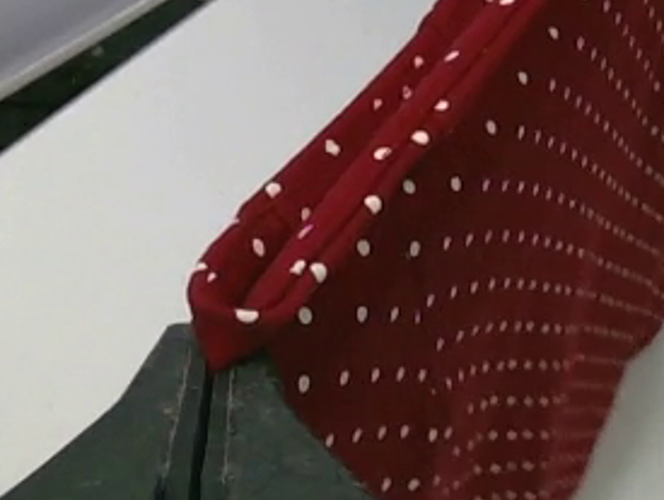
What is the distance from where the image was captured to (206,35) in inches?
31.55

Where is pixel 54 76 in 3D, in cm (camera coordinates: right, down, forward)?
(-24.1, -15.1, 80.2)

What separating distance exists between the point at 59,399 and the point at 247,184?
0.689 feet

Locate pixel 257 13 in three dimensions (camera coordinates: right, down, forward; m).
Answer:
(-0.066, -0.206, 0.819)

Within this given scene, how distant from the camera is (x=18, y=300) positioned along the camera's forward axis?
24.79 inches

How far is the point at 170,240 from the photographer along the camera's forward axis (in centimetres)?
66.0

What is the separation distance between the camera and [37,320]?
0.619 m

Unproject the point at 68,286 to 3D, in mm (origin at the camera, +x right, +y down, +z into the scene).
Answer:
(-181, 25, 637)

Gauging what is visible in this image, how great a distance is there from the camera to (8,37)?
76.3 cm

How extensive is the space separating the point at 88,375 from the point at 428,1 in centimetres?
44.5

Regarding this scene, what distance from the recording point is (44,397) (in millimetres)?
582

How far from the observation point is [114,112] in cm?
74.4

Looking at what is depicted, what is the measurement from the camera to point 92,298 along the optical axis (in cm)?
63.0

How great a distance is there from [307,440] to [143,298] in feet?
1.795

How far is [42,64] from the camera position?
2.591 feet
